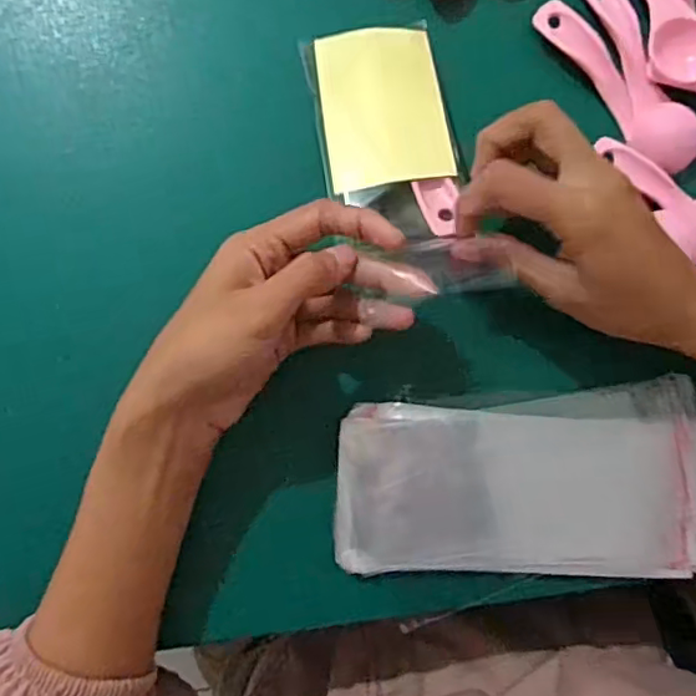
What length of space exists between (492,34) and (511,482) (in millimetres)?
241

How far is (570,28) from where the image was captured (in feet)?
1.187

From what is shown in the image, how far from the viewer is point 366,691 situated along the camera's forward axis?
16.98 inches

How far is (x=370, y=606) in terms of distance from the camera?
36.9 centimetres

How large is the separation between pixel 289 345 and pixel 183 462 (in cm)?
7.4

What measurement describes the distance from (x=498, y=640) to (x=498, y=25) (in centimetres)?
37.1

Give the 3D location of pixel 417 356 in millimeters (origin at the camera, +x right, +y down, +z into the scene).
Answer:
(36, 4, 361)

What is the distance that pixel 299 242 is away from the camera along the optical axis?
308 mm

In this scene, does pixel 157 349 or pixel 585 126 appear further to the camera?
pixel 585 126

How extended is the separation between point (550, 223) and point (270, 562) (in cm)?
22.0

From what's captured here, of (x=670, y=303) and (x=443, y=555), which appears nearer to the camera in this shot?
(x=670, y=303)

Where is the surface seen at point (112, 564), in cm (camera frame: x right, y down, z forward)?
(-10.3, 9.5, 31.2)

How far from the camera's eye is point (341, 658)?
1.497 ft

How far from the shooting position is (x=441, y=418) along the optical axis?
0.354 meters

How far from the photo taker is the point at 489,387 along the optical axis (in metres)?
0.362

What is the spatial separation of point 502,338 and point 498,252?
0.206 ft

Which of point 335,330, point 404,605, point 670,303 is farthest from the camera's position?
point 404,605

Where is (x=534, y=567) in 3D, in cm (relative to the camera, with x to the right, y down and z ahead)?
(9.8, 11.5, 36.2)

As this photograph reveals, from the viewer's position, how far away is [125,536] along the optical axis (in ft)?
1.014

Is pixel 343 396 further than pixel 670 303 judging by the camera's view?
Yes

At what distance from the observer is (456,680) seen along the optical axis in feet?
1.365

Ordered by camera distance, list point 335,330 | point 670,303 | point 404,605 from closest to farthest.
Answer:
point 670,303
point 335,330
point 404,605

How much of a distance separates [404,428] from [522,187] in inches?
5.20
